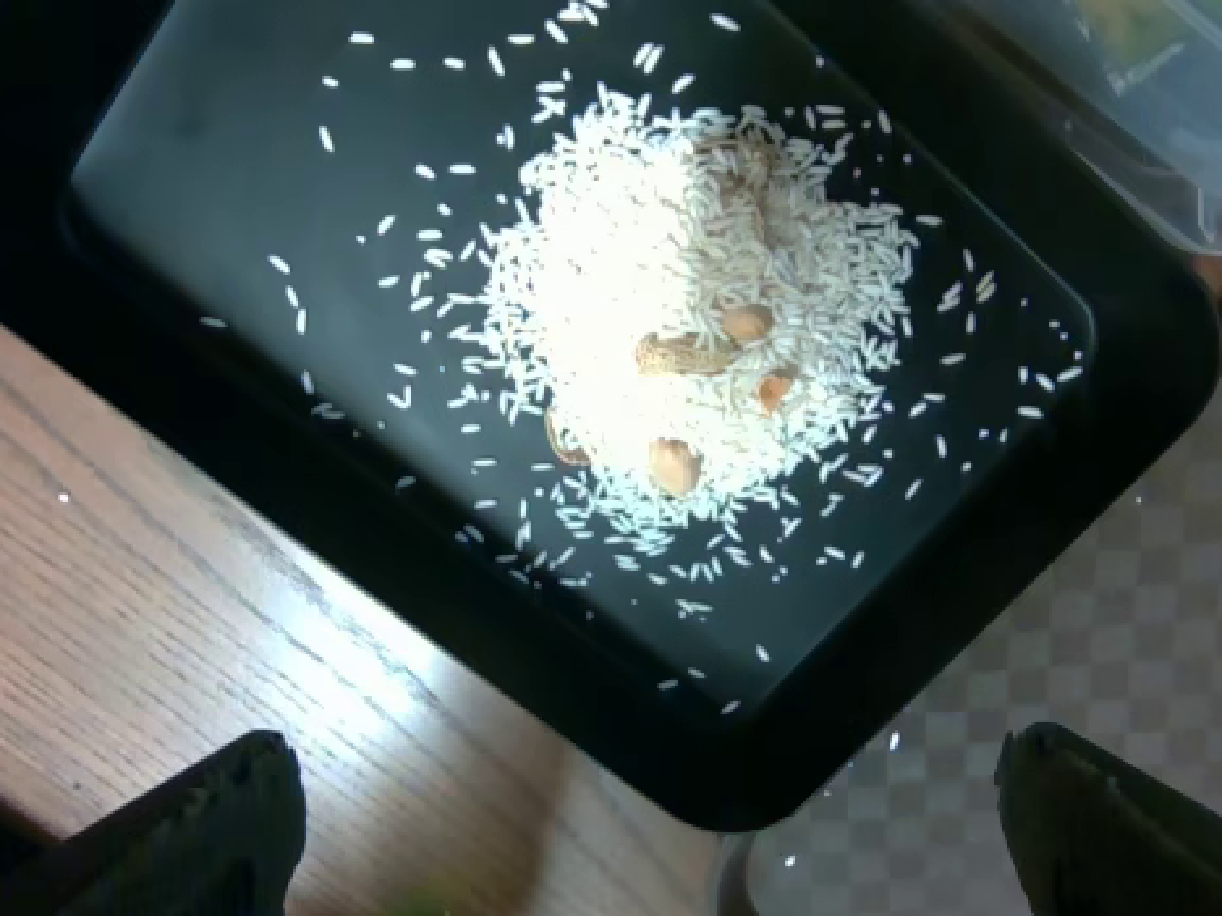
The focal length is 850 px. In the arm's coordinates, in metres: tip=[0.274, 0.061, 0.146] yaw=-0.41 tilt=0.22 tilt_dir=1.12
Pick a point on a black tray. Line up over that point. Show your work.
Black tray: pixel (105, 192)
Where the gripper would land: (637, 464)
Gap right in the image: about -0.146 m
Gap up in the image: about 0.072 m
Image right, in the arm's axes = (cos(yaw), sin(yaw)) = (cos(-0.41), sin(-0.41)) = (0.917, -0.399)
Image up, in the arm's axes = (-sin(yaw), cos(yaw)) = (0.399, 0.917)
Move = gap right * image right + gap up * image up = -0.146 * (0.917, -0.399) + 0.072 * (0.399, 0.917) = (-0.105, 0.124) m
Target = tip + move = (0.274, 0.061) + (-0.105, 0.124) = (0.169, 0.185) m
Length of the move = sqrt((-0.105)^2 + 0.124^2) = 0.162 m
Lined up before the move (within 0.02 m)? 0.162 >= 0.02, so no
